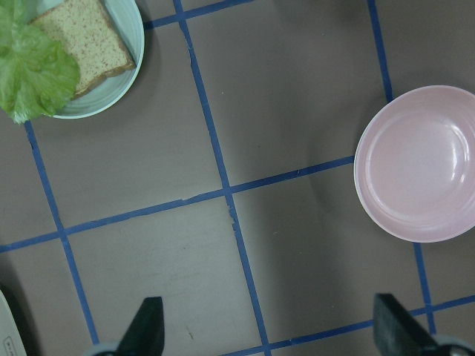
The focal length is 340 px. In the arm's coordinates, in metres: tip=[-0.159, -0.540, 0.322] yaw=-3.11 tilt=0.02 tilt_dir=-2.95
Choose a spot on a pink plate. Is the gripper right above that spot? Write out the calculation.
Pink plate: at (414, 167)
Where the gripper would land: (243, 196)
Offset right in the picture ≈ 0.241 m
Offset up in the picture ≈ 0.039 m
Picture right, in the arm's axes = (cos(yaw), sin(yaw)) = (cos(-3.11), sin(-3.11)) = (-1.000, -0.032)
Picture up, in the arm's axes = (-sin(yaw), cos(yaw)) = (0.032, -1.000)
Move = offset right · picture right + offset up · picture up = 0.241 · (-1.000, -0.032) + 0.039 · (0.032, -1.000) = (-0.240, -0.047) m
Goal = tip + move = (-0.159, -0.540) + (-0.240, -0.047) = (-0.399, -0.587) m
Distance to move = √((-0.240)² + (-0.047)²) = 0.245 m
Lined up (within 0.02 m)? 0.245 ≥ 0.02, so no
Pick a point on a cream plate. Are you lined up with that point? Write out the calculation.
Cream plate: at (101, 98)
Where the gripper would land: (243, 196)
Offset right in the picture ≈ -0.185 m
Offset up in the picture ≈ 0.135 m
Picture right, in the arm's axes = (cos(yaw), sin(yaw)) = (cos(-3.11), sin(-3.11)) = (-1.000, -0.032)
Picture up, in the arm's axes = (-sin(yaw), cos(yaw)) = (0.032, -1.000)
Move = offset right · picture right + offset up · picture up = -0.185 · (-1.000, -0.032) + 0.135 · (0.032, -1.000) = (0.189, -0.129) m
Goal = tip + move = (-0.159, -0.540) + (0.189, -0.129) = (0.030, -0.669) m
Distance to move = √(0.189² + (-0.129)²) = 0.229 m
Lined up (within 0.02 m)? 0.229 ≥ 0.02, so no
